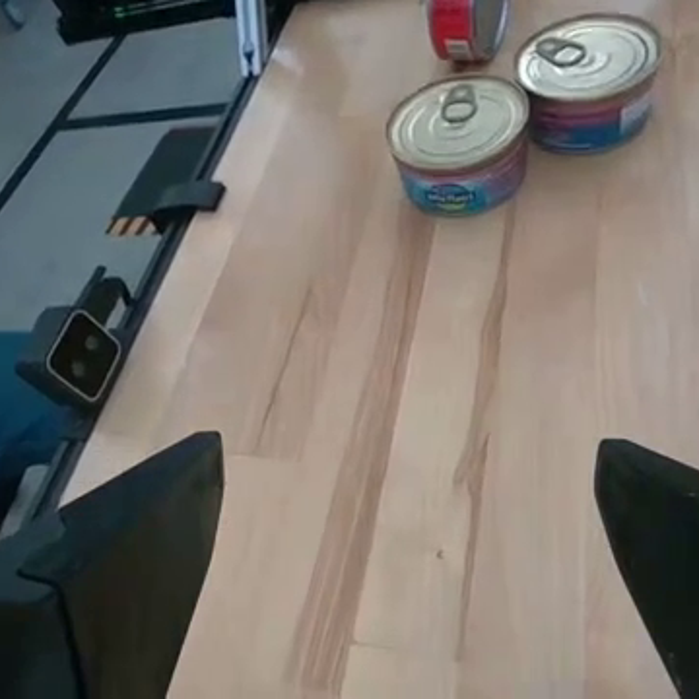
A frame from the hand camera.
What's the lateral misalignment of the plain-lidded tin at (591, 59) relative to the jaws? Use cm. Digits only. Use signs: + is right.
12.8
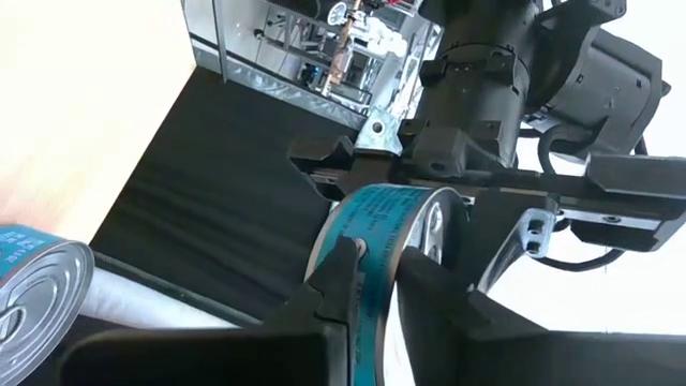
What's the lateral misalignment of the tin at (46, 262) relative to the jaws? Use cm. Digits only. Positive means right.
-16.5
